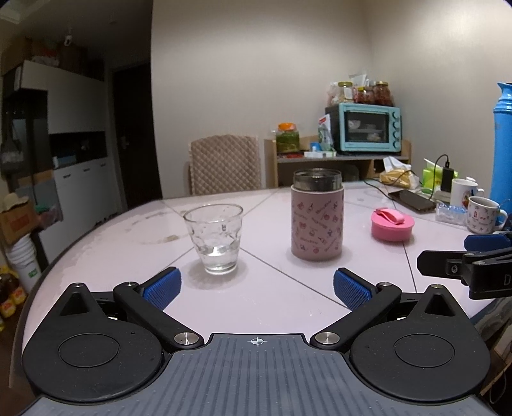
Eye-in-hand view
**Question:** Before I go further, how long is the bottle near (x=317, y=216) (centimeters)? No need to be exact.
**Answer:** approximately 15cm

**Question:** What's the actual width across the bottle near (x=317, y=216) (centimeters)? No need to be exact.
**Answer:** approximately 8cm

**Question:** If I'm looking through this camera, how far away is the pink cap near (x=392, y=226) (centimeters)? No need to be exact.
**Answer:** approximately 38cm

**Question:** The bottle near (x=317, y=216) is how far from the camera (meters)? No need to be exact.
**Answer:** approximately 0.34m

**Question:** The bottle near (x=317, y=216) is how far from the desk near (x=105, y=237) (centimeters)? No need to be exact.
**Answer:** approximately 48cm

